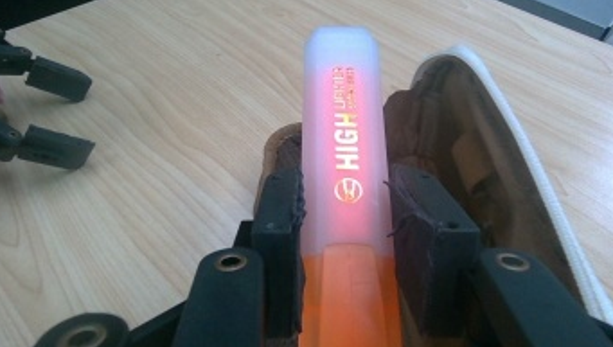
Prompt: Which one's further back, pixel (601, 103) or the orange highlighter at pixel (347, 168)?
1. the orange highlighter at pixel (347, 168) 2. pixel (601, 103)
Response: 2. pixel (601, 103)

Prompt: Ranking pixel (83, 49) and pixel (4, 256) by distance from the camera, which comes out farther?
1. pixel (83, 49) 2. pixel (4, 256)
Response: 1. pixel (83, 49)

Prompt: how far away is pixel (322, 313) from the camera in this shot
1. 22 millimetres 2. 82 millimetres 3. 43 millimetres 4. 157 millimetres
Response: 2. 82 millimetres

